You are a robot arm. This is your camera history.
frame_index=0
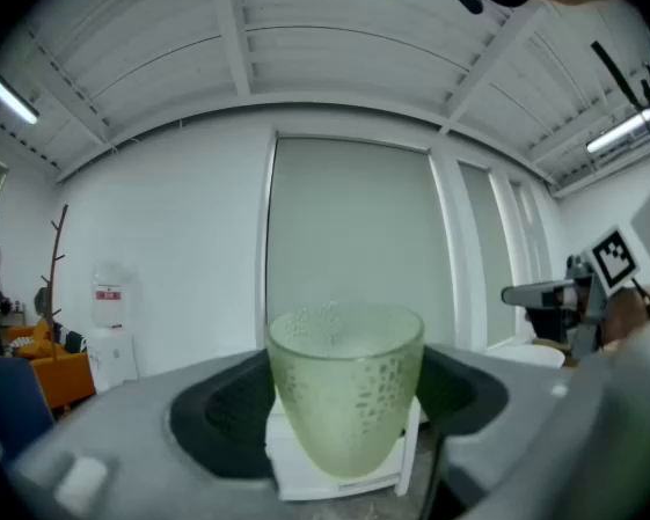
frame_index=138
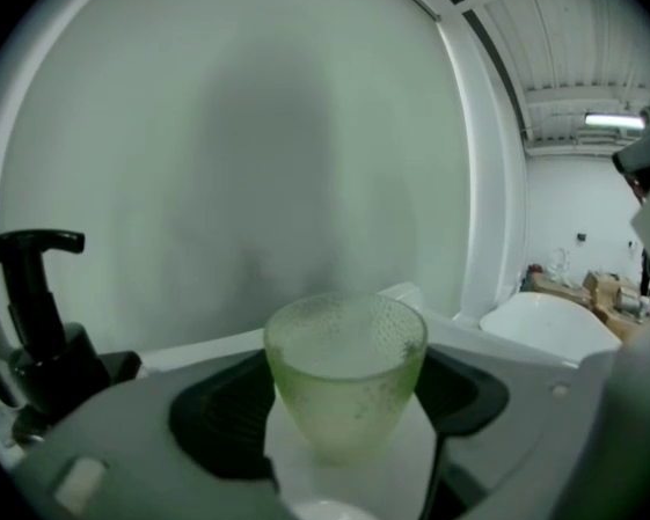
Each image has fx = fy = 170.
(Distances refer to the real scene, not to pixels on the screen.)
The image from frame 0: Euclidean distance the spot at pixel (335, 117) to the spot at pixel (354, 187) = 79 centimeters
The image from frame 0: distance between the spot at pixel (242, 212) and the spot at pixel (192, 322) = 87 centimeters
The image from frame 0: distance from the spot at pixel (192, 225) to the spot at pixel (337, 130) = 158 centimeters
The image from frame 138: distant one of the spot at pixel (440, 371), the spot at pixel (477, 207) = the spot at pixel (477, 207)
